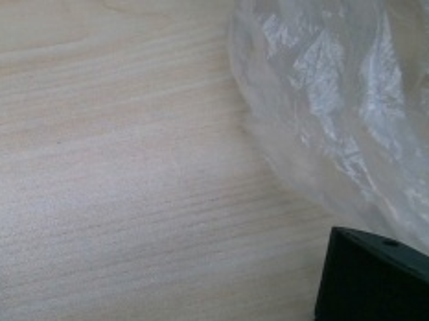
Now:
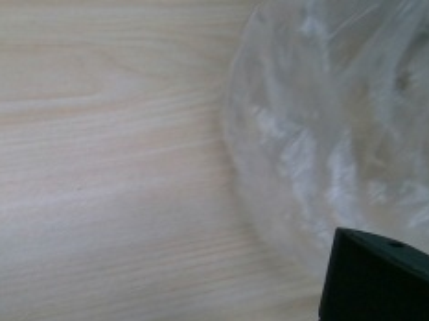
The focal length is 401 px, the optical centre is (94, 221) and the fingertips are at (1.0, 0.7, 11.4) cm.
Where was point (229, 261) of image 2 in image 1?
[240, 215]
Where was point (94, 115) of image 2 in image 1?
[80, 62]
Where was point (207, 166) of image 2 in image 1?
[213, 109]
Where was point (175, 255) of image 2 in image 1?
[173, 211]
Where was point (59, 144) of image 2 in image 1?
[39, 96]
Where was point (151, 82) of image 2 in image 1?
[147, 21]
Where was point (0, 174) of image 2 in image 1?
out of view
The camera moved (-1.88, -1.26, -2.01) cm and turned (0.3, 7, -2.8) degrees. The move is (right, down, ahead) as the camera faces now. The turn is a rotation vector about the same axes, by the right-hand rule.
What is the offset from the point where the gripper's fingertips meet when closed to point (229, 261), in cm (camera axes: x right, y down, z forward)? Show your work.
In image 1: (240, 215)
Lens distortion: small
Without the rotation = (240, 215) rotated by (-0.3, -7, 2.8) degrees = (187, 223)
Shift in x = 187 - 229 = -42 px
Pixels from centre = 187 - 94 = 93 px
Depth = (focal length * move right - pixels from centre * move ahead) / shift = (401 * (-1.88) - 93 * (-2.01)) / (-42) = (-753.88 - (-186.93)) / (-42) = -566.95 / (-42) = 13.5 cm
Right of the camera = (x - centre x) * depth / focal length = (229 - 94) * 13.5 / 401 = 4.5 cm
Down from the camera = (y - centre y) * depth / focal length = (261 - 221) * 13.5 / 401 = 1.3 cm
From the fingertips = (right, down, depth) - fingertips = (4.5, 1.3, 13.5) - (1.0, 0.7, 11.4) = (3.5, 0.6, 2.1) cm
Between the fingers? no
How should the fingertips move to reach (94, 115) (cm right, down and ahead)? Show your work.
In image 1: (80, 62)
Lens distortion: small
Without the rotation = (80, 62) rotated by (-0.3, -7, 2.8) degrees = (38, 61)
Shift in x = 38 - 94 = -56 px
Pixels from centre = 38 - 94 = -56 px
Depth = (focal length * move right - pixels from centre * move ahead) / shift = (401 * (-1.88) - (-56) * (-2.01)) / (-56) = (-753.88 - 112.56) / (-56) = -866.44 / (-56) = 15.5 cm
Right of the camera = (x - centre x) * depth / focal length = (94 - 94) * 15.5 / 401 = 0.0 cm
Down from the camera = (y - centre y) * depth / focal length = (115 - 221) * 15.5 / 401 = -4.1 cm
From the fingertips = (right, down, depth) - fingertips = (0.0, -4.1, 15.5) - (1.0, 0.7, 11.4) = (-1.0, -4.8, 4.1) cm
Between the fingers? no
